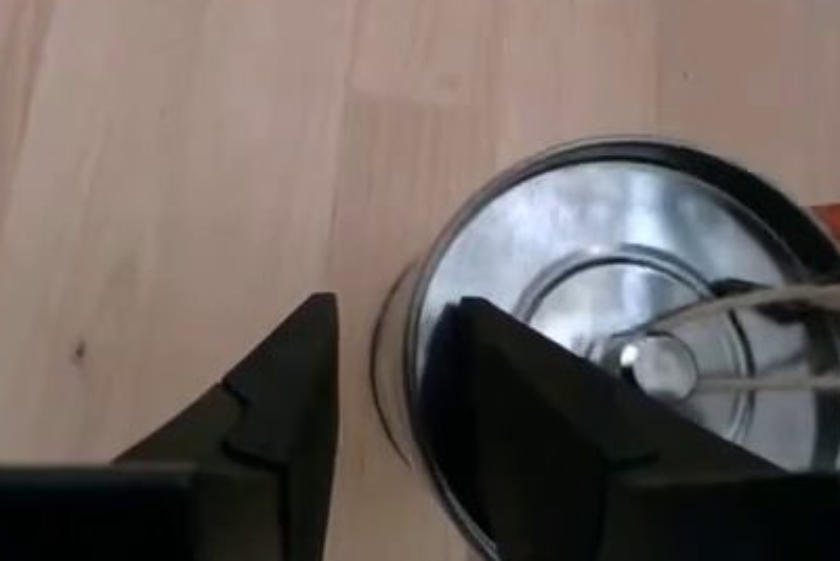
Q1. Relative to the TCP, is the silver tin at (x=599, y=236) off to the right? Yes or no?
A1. yes

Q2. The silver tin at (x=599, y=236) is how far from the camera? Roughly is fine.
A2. 11 cm

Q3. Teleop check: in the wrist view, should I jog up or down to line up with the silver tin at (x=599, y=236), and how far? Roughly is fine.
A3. 1 cm up

